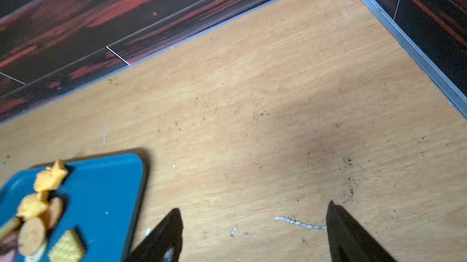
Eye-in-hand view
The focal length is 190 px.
(1) Does the yellow cookie @ [49, 177] surpass 8 centimeters in width?
Solution: No
(2) What is the maximum extent of the yellow cookie @ [49, 177]?
Solution: 5.3 centimeters
(3) From where this photo was taken, how far away is the orange cookie @ [51, 215]?
Solution: 27.2 centimeters
